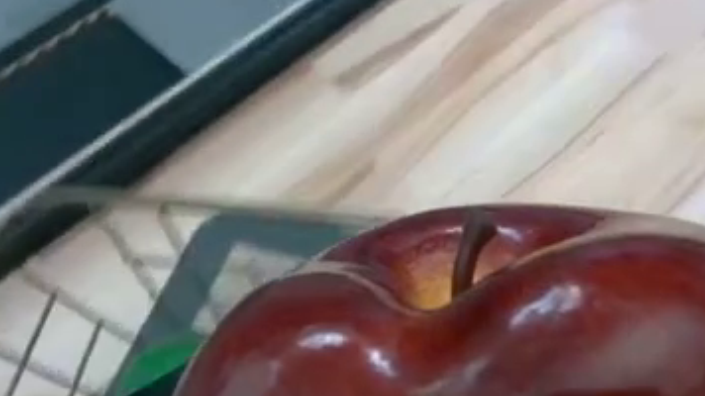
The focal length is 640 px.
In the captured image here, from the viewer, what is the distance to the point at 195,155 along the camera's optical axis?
15.92 inches

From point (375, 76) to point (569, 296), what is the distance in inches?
14.64

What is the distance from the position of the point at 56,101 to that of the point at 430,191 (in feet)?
4.914

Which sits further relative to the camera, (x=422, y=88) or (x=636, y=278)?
(x=422, y=88)

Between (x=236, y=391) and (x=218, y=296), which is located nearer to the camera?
(x=236, y=391)

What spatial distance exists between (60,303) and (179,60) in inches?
58.30

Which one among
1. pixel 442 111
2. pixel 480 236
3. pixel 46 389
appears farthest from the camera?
pixel 442 111

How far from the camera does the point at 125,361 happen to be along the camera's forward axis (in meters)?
0.334

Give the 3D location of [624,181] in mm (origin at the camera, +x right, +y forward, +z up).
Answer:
(155, 352, 10)

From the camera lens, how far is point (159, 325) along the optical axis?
34.3cm

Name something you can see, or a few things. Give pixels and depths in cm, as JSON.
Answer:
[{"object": "stem", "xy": [466, 254], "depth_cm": 7.6}]

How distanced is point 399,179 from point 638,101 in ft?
0.510

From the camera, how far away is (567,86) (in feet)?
1.300

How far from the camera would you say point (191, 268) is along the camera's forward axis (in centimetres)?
36.0

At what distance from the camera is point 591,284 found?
61 millimetres

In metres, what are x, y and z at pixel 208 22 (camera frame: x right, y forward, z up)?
(-0.385, 1.825, 0.473)

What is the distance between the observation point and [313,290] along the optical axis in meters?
0.072

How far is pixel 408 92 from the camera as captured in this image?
16.14 inches
